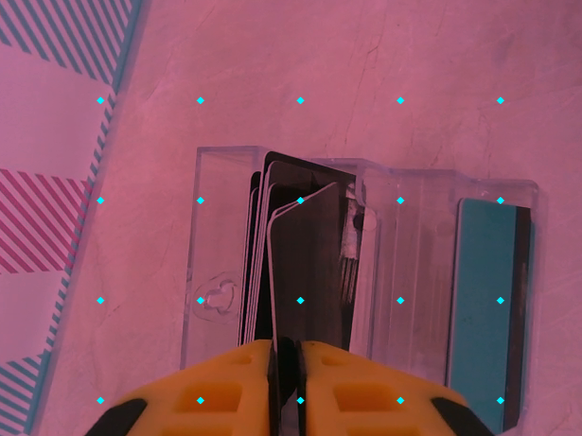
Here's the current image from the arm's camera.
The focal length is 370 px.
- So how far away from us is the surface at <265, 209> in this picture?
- 10.6 centimetres
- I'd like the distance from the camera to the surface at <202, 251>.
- 24.5 centimetres
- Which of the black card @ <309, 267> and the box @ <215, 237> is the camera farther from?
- the box
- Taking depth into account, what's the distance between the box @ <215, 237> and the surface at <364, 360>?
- 17.7 centimetres
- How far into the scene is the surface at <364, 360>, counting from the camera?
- 7.6 centimetres
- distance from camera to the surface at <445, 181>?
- 17.4 centimetres
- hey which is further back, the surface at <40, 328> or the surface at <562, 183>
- the surface at <40, 328>
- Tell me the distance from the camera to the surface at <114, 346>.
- 28.5 centimetres
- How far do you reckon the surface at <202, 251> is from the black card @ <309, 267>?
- 15.4 centimetres
